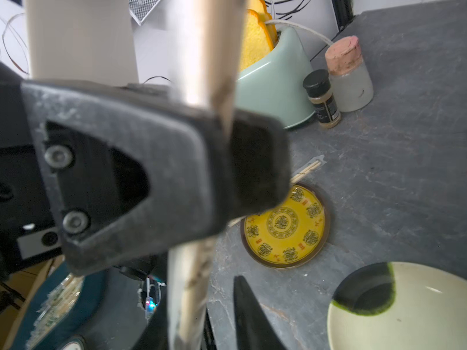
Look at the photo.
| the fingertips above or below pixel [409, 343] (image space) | Above |
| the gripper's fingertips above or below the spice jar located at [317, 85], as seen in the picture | Below |
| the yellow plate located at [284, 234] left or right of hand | Right |
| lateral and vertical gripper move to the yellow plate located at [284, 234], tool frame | Right: 12.7 cm, down: 14.3 cm |
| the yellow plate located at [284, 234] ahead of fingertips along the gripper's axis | 19.0 cm |
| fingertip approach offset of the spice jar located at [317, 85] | 29.9 cm |
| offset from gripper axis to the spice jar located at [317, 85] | Right: 18.4 cm, up: 6.5 cm |
